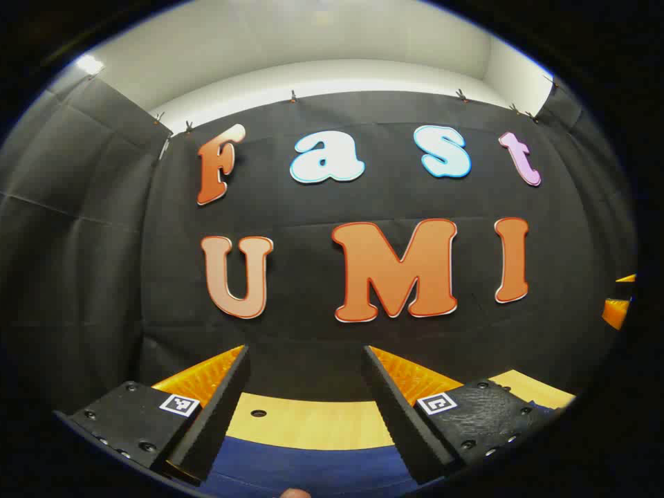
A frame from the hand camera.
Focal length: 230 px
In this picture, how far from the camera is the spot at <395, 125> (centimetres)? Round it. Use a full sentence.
The z-distance from the camera to the spot at <395, 125> is 68 centimeters.
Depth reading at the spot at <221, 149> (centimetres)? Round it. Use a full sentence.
Relative to the camera, the spot at <221, 149> sits at a depth of 78 centimeters.
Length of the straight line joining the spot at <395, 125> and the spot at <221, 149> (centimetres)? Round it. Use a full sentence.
The actual distance between the spot at <395, 125> and the spot at <221, 149> is close to 72 centimeters.
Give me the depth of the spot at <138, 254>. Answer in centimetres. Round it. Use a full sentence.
The camera sees the spot at <138, 254> at a depth of 67 centimeters.
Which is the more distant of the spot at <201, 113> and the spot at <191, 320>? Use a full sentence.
Of the spot at <201, 113> and the spot at <191, 320>, the one with the larger depth is the spot at <201, 113>.
